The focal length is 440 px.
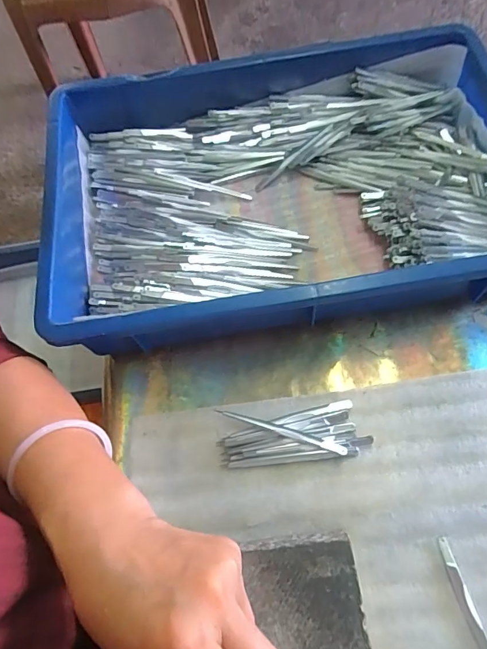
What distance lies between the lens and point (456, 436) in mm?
340

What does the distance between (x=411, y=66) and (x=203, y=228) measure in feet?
0.918

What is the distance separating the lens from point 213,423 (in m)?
0.364

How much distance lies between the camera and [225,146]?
0.485 metres

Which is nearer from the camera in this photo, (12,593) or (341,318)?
(12,593)

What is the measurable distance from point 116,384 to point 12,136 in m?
1.416

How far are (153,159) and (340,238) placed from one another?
8.46 inches

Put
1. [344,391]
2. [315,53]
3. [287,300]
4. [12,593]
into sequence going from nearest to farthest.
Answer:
1. [12,593]
2. [287,300]
3. [344,391]
4. [315,53]

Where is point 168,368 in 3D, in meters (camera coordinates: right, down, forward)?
(-0.067, 0.042, 0.400)

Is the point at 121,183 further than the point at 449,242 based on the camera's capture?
Yes

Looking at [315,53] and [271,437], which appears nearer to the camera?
[271,437]

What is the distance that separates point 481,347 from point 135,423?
30.8 cm

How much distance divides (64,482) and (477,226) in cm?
36.2

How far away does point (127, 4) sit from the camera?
3.140ft

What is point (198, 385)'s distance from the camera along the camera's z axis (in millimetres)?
389

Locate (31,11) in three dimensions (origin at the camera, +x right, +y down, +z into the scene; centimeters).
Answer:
(-44.0, -64.9, 98.4)

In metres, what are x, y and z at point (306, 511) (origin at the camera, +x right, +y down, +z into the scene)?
(0.049, 0.145, 0.328)

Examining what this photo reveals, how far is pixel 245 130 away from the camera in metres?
0.488

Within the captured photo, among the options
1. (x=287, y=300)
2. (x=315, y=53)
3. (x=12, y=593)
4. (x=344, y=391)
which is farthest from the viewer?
(x=315, y=53)

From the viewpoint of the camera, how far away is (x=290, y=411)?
364 mm

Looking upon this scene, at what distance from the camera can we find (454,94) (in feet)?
1.523

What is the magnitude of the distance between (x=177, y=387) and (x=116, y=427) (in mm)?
61

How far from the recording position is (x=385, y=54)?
0.467 m
